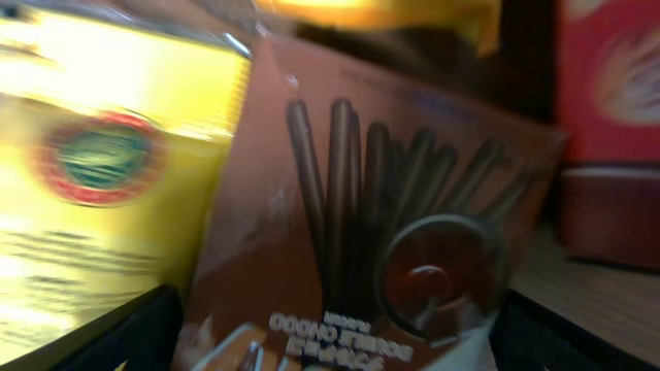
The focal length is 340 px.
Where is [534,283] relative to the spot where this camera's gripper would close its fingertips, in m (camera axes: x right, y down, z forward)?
(0.068, -0.001, 0.015)

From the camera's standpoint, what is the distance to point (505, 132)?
7.6 centimetres

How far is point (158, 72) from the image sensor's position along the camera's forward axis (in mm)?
87

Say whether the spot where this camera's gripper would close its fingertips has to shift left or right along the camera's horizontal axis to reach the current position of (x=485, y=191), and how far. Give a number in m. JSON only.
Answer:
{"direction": "right", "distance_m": 0.036}

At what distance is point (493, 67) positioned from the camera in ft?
0.276

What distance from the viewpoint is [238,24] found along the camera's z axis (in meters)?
0.092

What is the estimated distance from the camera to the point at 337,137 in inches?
2.87

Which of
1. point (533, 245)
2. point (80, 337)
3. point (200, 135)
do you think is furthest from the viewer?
point (533, 245)

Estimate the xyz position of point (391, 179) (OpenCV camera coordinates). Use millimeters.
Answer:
(13, -1, 75)

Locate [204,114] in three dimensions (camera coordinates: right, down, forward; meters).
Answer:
(-0.034, -0.019, 0.088)

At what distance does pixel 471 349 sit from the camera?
82mm

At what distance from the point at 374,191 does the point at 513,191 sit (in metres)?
0.033

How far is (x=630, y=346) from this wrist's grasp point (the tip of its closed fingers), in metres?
0.108

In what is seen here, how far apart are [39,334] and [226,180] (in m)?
0.058

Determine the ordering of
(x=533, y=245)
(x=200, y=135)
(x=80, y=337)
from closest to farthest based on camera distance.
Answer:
(x=80, y=337)
(x=200, y=135)
(x=533, y=245)

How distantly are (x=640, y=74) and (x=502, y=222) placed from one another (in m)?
0.041

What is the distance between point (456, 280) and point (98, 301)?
0.279 ft

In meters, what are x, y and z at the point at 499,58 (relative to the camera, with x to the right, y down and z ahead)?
(0.042, -0.032, 0.084)

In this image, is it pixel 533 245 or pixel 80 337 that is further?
pixel 533 245

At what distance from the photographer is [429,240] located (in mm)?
77

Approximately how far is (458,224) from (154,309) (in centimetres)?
7.5

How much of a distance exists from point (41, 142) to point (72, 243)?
0.084 ft

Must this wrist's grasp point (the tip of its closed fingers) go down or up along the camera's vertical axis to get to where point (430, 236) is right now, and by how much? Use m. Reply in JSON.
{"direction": "up", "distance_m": 0.022}

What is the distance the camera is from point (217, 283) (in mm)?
76

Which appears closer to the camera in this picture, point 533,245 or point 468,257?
point 468,257

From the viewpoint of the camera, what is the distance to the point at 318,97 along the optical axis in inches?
2.84
